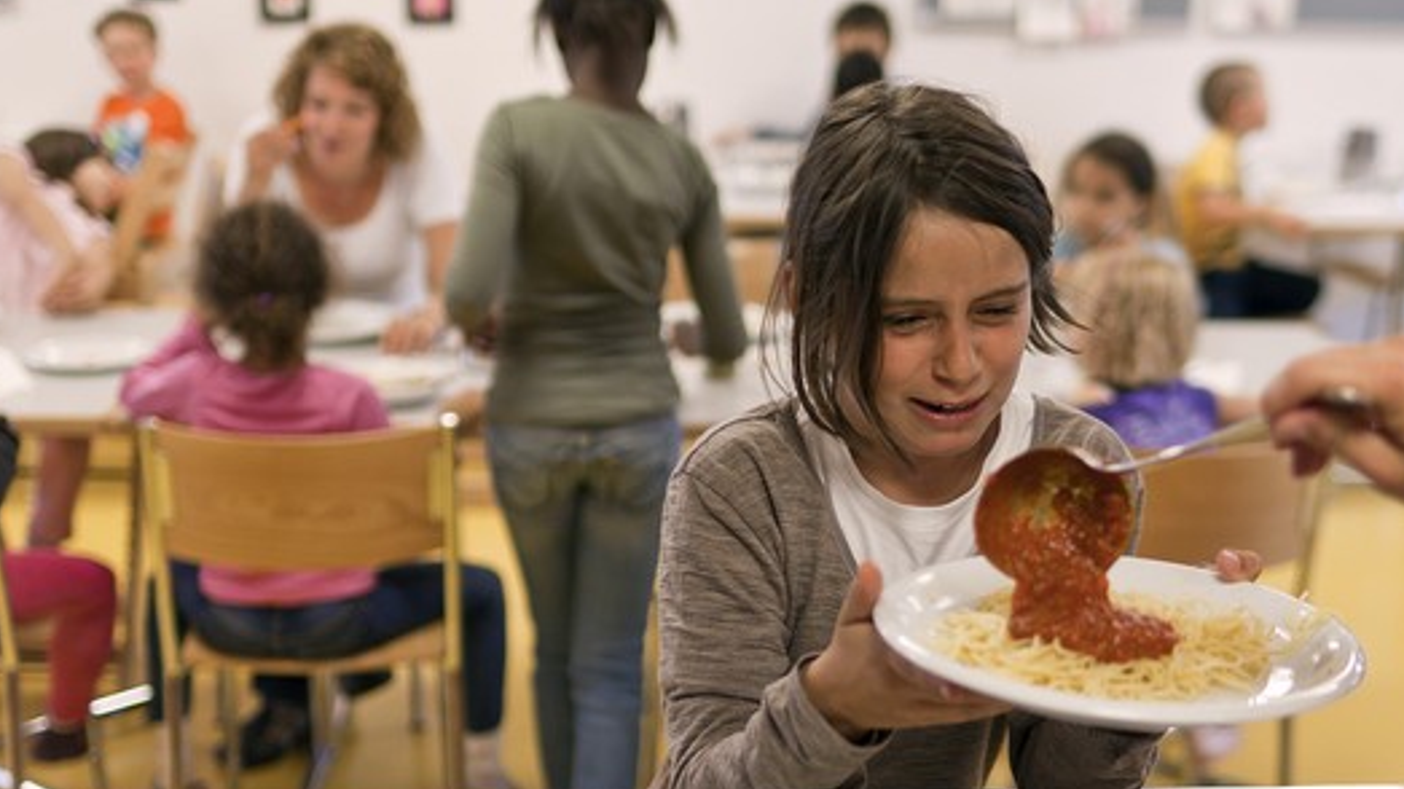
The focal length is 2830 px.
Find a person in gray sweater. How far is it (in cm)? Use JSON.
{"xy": [868, 497], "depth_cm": 163.2}
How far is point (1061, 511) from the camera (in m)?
1.531
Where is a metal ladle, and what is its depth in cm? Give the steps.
Pixel: (1093, 492)
Edges: (973, 538), (1365, 395)
Apparent size = √((1365 − 973)² + (538 − 395)²) = 417 px
Actual size ≈ 22.5 cm
Distance from the camera = focal length × actual size / apparent size = 2830 × 22.5 / 417 = 152.7 cm
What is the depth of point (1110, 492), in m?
1.538
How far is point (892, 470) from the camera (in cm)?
165.1
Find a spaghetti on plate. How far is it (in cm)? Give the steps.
Pixel: (1131, 680)
Edges: (932, 648), (1311, 632)
Apparent size = √((1311 − 932)² + (648 − 632)²) = 379 px
Actual size ≈ 19.1 cm
Distance from the camera = focal length × actual size / apparent size = 2830 × 19.1 / 379 = 142.6 cm
